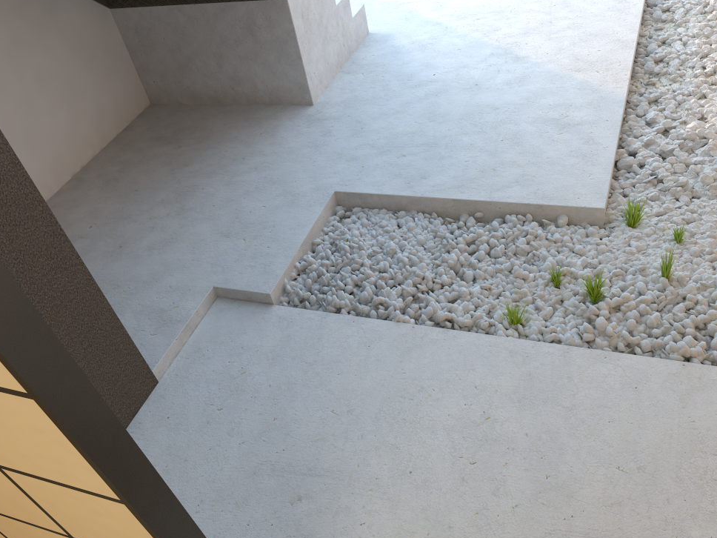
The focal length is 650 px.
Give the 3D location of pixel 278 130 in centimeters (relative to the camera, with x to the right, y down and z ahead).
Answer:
(-44, -75, 365)

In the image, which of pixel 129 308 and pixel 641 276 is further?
pixel 129 308

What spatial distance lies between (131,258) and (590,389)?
6.70 ft

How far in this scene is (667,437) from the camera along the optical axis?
1.90 meters

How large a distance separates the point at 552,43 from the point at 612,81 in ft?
1.89

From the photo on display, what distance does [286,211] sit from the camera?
304cm

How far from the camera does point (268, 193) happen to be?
318 cm

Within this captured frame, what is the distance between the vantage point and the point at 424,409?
213 cm

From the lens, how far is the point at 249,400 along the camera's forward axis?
2.30m

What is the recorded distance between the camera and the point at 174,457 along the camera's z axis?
2.17 meters

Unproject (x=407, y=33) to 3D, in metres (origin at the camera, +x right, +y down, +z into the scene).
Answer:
(0.31, -1.49, 4.29)

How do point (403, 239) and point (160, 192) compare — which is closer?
point (403, 239)

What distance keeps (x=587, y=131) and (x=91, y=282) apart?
226 centimetres

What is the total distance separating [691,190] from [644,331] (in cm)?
84

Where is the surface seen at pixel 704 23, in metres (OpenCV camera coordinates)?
(1.96, -1.39, 3.83)

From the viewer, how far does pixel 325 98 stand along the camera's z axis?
3830 millimetres

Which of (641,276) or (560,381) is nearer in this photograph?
(560,381)

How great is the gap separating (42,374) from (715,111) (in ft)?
10.7

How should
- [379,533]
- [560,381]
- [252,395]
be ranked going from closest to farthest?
[379,533]
[560,381]
[252,395]

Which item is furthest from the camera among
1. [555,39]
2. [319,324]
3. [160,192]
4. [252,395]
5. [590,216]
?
[555,39]

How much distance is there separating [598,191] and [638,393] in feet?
3.30

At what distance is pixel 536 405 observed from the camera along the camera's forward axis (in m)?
2.07

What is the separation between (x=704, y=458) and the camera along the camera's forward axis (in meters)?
1.83
